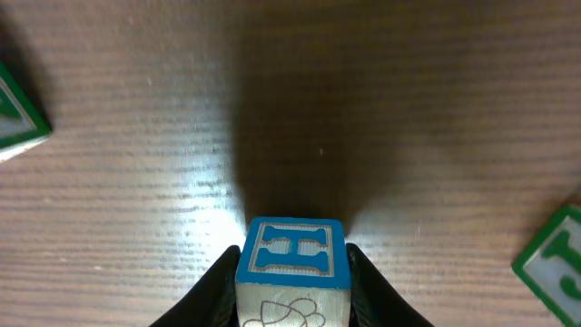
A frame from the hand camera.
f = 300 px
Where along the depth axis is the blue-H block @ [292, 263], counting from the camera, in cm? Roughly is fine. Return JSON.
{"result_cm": 8}
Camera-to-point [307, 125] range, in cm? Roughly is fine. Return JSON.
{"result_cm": 9}
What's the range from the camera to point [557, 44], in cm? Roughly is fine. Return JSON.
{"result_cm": 8}
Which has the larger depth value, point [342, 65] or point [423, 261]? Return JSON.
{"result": "point [423, 261]"}
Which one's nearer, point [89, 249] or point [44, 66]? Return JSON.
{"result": "point [44, 66]"}
